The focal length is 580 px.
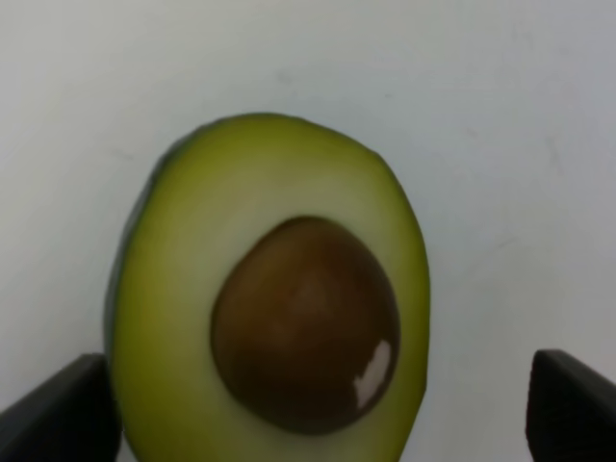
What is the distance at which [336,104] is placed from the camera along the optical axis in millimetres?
130

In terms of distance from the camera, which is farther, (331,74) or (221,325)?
(331,74)

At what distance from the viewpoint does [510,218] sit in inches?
5.85

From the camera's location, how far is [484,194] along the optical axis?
145 mm

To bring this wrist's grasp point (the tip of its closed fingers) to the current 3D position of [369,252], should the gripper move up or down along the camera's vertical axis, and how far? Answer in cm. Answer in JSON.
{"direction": "up", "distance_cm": 2.8}

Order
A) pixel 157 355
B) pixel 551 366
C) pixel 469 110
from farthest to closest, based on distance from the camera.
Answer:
pixel 469 110
pixel 551 366
pixel 157 355

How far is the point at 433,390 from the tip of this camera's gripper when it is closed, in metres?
0.044

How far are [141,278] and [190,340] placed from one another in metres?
0.012

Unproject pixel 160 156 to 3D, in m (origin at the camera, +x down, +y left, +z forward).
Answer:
(-0.016, 0.030, 0.121)

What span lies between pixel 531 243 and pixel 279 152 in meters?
0.089

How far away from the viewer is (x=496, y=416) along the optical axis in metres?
0.159

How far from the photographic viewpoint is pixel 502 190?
0.480 ft

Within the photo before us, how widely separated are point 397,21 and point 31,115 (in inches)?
3.13

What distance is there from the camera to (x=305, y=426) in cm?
9.7

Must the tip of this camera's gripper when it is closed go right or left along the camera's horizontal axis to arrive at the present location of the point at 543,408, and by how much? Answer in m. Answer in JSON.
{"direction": "right", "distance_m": 0.042}

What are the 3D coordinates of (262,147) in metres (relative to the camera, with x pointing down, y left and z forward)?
(-0.013, 0.007, 0.090)

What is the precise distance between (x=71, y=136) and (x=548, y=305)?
125mm

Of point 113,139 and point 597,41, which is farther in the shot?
point 597,41

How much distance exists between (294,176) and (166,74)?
1.74 inches

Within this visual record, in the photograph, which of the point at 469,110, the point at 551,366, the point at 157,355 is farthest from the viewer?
the point at 469,110

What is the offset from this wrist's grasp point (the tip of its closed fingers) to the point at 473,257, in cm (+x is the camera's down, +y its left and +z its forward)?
(-2.5, -3.7, 2.8)

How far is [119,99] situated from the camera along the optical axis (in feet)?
0.383

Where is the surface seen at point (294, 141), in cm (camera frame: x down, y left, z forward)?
(-1.5, 0.2, 9.2)

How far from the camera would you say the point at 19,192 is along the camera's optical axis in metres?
0.115

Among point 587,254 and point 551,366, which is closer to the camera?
point 551,366

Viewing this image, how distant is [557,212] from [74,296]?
11.9cm

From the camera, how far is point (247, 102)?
0.408ft
